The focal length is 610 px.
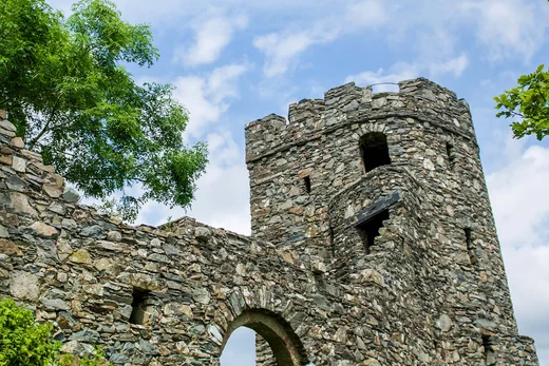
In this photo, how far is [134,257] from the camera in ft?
27.9

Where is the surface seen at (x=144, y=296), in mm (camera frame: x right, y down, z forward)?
(-1849, 1607, 8514)

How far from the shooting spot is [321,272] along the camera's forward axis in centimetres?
1106

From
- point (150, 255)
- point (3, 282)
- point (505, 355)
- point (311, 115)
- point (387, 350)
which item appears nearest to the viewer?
point (3, 282)

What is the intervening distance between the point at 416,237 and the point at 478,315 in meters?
2.82

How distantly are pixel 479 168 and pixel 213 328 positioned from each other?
39.9ft

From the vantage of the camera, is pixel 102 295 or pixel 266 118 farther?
pixel 266 118

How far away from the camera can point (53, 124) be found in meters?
17.1

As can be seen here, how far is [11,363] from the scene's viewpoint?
20.8ft

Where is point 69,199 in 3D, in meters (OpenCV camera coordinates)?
(-2.81, 0.23, 8.10)

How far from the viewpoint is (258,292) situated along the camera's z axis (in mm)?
9922

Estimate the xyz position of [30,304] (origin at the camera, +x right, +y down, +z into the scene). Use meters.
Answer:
(-3.00, 1.49, 7.28)

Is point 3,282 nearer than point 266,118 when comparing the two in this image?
Yes

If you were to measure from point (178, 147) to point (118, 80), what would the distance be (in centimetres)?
289

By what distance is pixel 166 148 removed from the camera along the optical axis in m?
19.2

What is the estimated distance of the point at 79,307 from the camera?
7696 millimetres

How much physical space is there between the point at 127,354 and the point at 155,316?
68 cm

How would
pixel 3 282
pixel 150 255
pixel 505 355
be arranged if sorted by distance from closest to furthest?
pixel 3 282 < pixel 150 255 < pixel 505 355

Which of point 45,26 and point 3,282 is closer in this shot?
point 3,282

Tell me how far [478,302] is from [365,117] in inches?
229

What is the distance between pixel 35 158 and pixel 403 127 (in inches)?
474

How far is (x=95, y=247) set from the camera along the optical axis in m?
8.15

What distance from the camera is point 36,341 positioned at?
6.64 m
